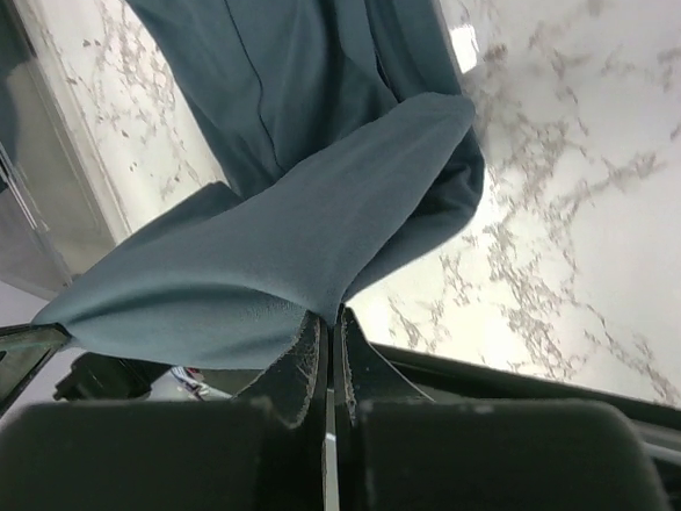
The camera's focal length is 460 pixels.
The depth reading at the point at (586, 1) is 0.214 metres.
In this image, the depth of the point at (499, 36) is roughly 0.242 metres.
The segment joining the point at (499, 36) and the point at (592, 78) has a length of 0.053 metres.
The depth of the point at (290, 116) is 0.313 metres.
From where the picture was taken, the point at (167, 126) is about 0.437 metres away.
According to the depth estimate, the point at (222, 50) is 0.337 metres from the camera.
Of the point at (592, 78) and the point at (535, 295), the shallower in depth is the point at (592, 78).
